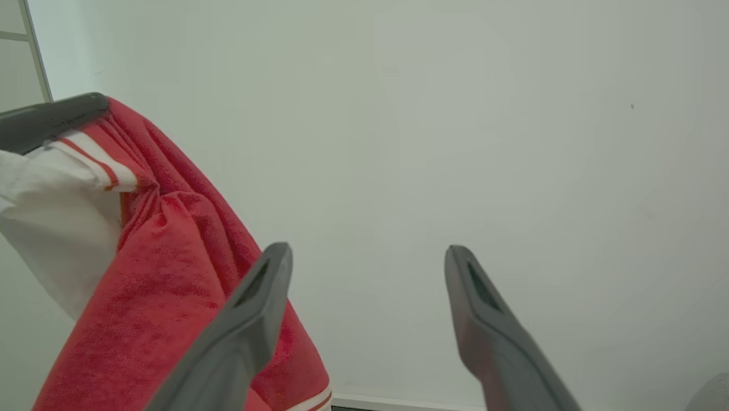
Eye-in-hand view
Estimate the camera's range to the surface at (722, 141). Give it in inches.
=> 19.9 inches
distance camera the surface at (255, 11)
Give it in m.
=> 0.710 metres
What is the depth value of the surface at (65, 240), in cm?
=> 18.2 centimetres
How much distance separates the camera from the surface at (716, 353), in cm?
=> 55.6 centimetres
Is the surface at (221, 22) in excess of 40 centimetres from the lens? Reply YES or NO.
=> YES
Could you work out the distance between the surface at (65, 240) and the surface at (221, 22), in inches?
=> 26.4 inches
